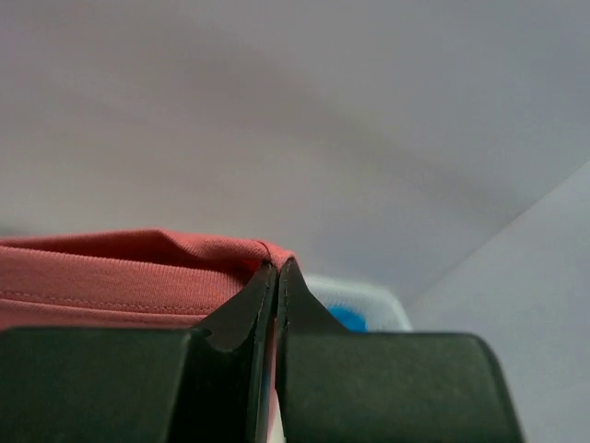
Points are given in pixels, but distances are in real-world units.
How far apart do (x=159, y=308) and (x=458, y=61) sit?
0.404 meters

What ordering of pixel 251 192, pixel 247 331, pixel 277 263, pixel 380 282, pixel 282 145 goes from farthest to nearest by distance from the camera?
pixel 380 282 → pixel 251 192 → pixel 282 145 → pixel 277 263 → pixel 247 331

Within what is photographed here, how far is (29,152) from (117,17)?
20.4cm

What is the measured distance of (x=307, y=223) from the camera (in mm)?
544

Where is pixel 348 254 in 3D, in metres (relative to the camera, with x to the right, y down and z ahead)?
(0.089, 0.045, 0.602)

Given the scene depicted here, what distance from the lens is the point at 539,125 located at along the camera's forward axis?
0.457m

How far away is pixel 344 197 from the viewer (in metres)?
0.514

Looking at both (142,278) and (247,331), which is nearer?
(247,331)

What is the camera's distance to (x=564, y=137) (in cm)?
47.1

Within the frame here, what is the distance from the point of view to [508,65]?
1.308 ft

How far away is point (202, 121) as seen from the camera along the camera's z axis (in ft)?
1.362

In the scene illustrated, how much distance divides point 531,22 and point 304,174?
0.966ft

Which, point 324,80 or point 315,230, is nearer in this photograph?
point 324,80

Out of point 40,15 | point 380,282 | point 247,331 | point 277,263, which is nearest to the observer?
point 247,331

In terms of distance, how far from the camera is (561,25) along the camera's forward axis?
37.4cm

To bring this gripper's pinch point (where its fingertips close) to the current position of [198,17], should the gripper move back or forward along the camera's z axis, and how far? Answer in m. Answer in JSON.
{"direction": "forward", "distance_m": 0.192}

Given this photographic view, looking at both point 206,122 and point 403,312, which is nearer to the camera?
point 206,122

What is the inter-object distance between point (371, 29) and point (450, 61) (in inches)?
3.86

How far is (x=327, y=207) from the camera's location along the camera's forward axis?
0.525m

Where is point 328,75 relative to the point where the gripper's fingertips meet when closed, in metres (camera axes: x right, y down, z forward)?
(0.043, -0.181, 0.242)

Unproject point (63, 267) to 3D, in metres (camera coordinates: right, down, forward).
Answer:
(-0.086, 0.015, 0.133)

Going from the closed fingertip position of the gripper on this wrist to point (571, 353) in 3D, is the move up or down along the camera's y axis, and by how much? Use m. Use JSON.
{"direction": "down", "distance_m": 0.143}

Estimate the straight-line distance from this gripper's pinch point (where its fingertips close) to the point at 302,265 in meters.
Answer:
0.465

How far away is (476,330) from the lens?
0.570 m

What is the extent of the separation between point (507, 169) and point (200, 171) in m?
0.421

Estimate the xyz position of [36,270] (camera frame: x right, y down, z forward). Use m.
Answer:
(-0.096, 0.016, 0.132)

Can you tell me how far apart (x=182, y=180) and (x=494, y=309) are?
1.640 feet
